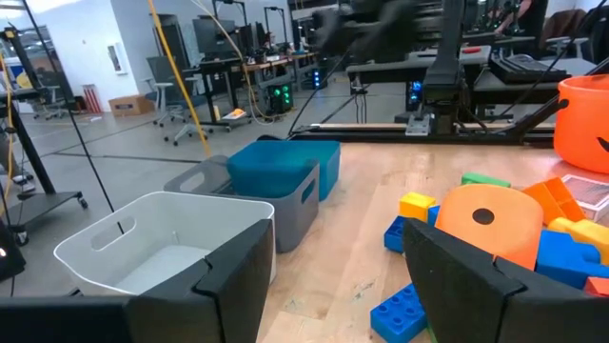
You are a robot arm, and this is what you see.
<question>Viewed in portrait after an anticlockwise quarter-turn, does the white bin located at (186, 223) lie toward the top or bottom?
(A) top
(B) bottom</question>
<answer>(B)</answer>
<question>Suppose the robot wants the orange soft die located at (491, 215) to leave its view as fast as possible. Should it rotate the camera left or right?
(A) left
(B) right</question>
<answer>(A)</answer>
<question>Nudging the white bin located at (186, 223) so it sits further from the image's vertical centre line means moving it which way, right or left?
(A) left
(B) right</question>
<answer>(A)</answer>
